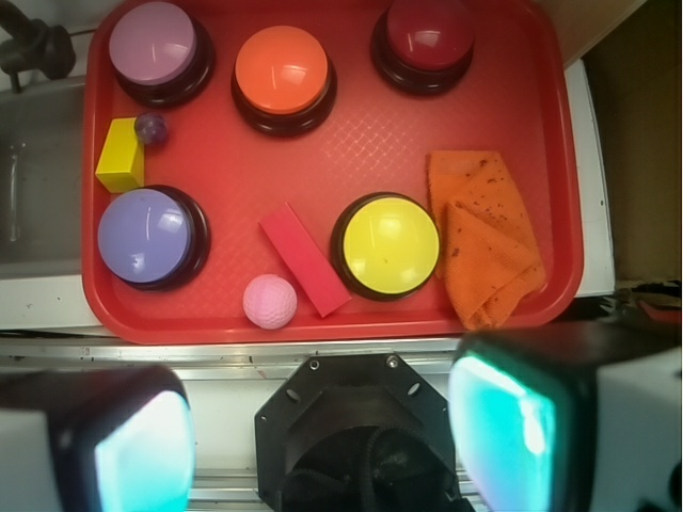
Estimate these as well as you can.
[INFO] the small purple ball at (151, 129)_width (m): 0.024
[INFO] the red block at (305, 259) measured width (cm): 2.8
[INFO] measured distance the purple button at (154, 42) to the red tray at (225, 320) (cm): 23.2
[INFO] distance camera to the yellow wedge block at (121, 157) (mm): 272
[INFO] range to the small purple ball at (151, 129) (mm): 276
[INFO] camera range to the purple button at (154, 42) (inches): 10.6
